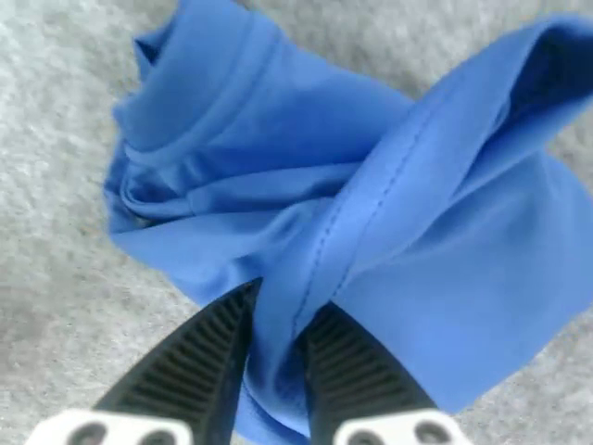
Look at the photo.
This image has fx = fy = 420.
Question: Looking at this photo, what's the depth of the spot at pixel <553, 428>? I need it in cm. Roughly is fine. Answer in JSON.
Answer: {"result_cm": 22}

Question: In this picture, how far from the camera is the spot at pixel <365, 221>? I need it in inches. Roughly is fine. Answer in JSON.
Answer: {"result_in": 3}

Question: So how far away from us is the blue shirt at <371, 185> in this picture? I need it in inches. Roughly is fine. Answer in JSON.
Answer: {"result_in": 3}

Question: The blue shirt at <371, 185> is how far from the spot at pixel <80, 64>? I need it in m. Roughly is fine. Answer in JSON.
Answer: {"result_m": 0.12}

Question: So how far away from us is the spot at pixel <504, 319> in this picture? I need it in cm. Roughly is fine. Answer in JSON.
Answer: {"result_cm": 15}

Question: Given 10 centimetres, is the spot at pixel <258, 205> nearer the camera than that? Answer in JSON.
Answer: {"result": false}

